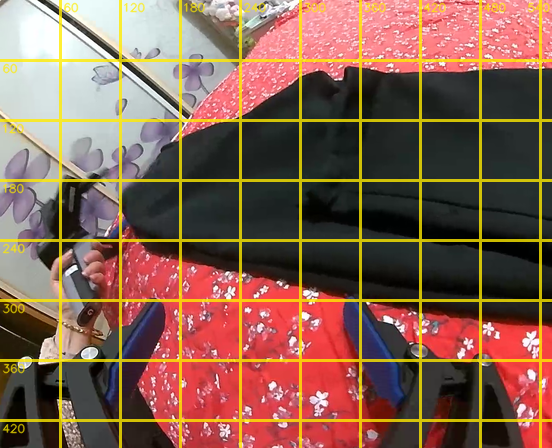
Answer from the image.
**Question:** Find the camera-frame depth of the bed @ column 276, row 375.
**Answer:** About 4.9 inches

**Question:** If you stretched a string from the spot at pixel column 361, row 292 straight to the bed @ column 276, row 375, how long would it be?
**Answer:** About 2.6 inches

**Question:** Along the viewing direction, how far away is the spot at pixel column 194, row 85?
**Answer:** About 65.2 inches

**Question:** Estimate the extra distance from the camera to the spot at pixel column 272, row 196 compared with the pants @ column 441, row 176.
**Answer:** About 3.1 inches

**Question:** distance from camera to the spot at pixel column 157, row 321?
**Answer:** About 4.0 inches

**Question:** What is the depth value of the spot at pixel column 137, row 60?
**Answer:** About 51.4 inches

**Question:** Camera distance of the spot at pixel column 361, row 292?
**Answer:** About 5.0 inches

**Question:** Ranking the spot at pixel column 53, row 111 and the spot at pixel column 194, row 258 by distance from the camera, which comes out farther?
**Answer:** The spot at pixel column 53, row 111

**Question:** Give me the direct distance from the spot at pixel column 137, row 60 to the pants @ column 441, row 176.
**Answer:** About 75.2 inches

